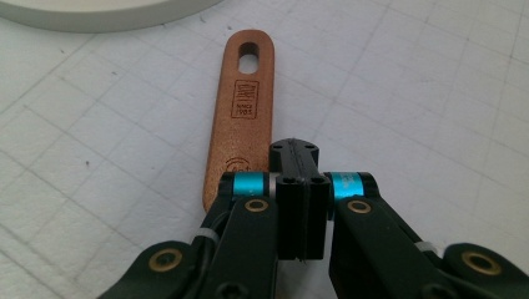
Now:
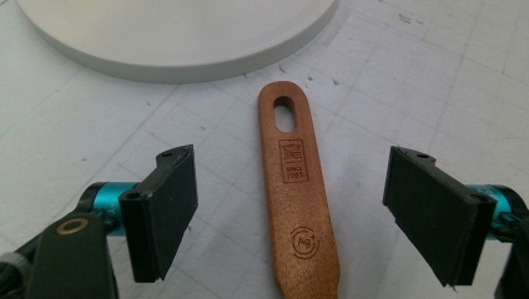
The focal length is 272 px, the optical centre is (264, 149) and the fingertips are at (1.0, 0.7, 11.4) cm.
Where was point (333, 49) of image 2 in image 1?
[256, 1]
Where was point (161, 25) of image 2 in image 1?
out of view
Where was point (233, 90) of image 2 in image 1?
[150, 39]
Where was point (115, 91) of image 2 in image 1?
[29, 39]
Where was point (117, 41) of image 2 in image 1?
out of view
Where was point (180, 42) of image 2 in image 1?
out of view
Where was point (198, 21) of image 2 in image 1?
out of view
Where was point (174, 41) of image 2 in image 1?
out of view
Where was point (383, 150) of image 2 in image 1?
[293, 91]
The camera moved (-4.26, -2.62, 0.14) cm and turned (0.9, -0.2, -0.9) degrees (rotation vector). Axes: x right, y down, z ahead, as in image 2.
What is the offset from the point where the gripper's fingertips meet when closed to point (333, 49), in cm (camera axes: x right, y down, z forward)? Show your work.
Same point in image 1: (256, 1)
Lens distortion: small
With the camera's turn undone = (256, 1) rotated by (-0.9, 0.2, 0.9) degrees = (259, 6)
Disparity in x = 259 − 333 = -74 px
Pixels from centre = 259 − 264 = -5 px
Depth = (focal length × move right − pixels from centre × move ahead) ÷ disparity = (272 × (-4.26) − (-5) × 0.14) ÷ (-74) = (-1158.72 − (-0.7)) ÷ (-74) = -1158.02 ÷ (-74) = 15.6 cm
Right of the camera = (x − centre x) × depth ÷ focal length = (333 − 264) × 15.6 ÷ 272 = 4.0 cm
Down from the camera = (y − centre y) × depth ÷ focal length = (49 − 149) × 15.6 ÷ 272 = -5.7 cm
From the fingertips = (right, down, depth) − fingertips = (4.0, -5.7, 15.6) − (1.0, 0.7, 11.4) = (3.0, -6.4, 4.2) cm
Is that point where the fingertips would close? no
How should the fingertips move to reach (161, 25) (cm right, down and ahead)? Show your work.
Same point in image 1: out of view, so can't triangulate
Estimated depth ≈ 14.4 cm
Right of the camera = (x − centre x) × depth ÷ focal length = (161 − 264) × 14.4 ÷ 272 = -5.5 cm
Down from the camera = (y − centre y) × depth ÷ focal length = (25 − 149) × 14.4 ÷ 272 = -6.6 cm
From the fingertips = (right, down, depth) − fingertips = (-5.5, -6.6, 14.4) − (1.0, 0.7, 11.4) = (-6.5, -7.3, 3.0) cm
Is that point where the fingertips would close? no
